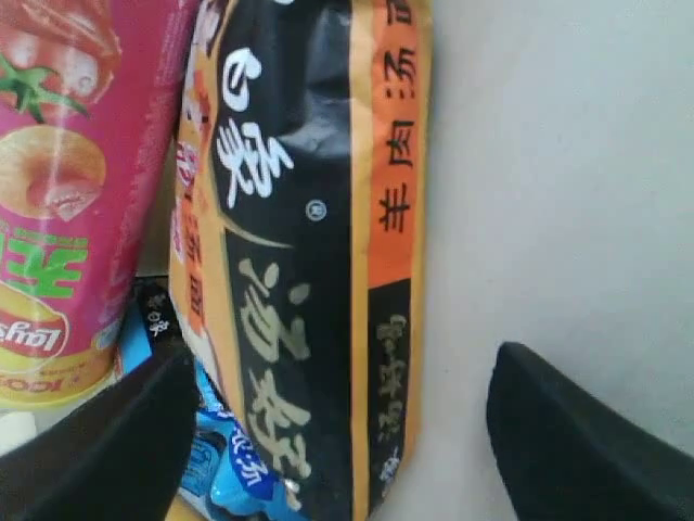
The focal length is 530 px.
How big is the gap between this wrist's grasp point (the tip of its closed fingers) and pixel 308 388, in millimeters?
14

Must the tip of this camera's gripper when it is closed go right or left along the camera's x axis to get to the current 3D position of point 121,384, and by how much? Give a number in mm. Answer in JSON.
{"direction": "left", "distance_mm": 38}

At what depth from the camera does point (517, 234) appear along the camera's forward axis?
4.62 inches

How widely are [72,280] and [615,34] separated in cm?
20.5

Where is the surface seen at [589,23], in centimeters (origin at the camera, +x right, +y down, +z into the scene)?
(4.4, -3.9, 9.7)

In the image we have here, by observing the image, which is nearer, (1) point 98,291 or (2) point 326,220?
(2) point 326,220

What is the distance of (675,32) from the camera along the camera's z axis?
8.6 centimetres

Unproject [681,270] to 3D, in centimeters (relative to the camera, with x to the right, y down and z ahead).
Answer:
(5.6, 0.6, 9.0)

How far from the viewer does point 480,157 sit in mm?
123

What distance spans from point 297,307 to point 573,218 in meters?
0.063

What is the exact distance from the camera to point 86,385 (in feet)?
0.864

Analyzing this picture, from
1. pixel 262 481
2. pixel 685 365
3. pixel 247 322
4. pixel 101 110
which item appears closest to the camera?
pixel 685 365

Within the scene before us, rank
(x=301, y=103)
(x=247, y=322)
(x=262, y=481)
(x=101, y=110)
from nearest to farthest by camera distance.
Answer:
(x=301, y=103), (x=247, y=322), (x=101, y=110), (x=262, y=481)

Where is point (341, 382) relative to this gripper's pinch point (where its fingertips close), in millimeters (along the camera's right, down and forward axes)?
(0, 3, 10)

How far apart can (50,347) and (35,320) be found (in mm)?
18

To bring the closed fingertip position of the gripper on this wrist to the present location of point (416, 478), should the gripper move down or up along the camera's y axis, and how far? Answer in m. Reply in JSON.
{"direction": "down", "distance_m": 0.041}

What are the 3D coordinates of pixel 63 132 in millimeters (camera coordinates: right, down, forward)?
(-94, -35, 180)

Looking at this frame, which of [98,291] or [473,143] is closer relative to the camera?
[473,143]

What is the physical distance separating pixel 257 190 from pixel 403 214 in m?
0.035

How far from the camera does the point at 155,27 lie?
0.537ft

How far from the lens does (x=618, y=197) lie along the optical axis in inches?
3.83

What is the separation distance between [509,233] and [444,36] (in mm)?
49

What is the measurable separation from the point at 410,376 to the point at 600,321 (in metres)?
0.053

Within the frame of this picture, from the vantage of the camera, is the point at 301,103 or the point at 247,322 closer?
the point at 301,103

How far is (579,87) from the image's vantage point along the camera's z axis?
0.101m

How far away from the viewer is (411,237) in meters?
0.130

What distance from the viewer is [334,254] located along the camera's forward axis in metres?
0.122
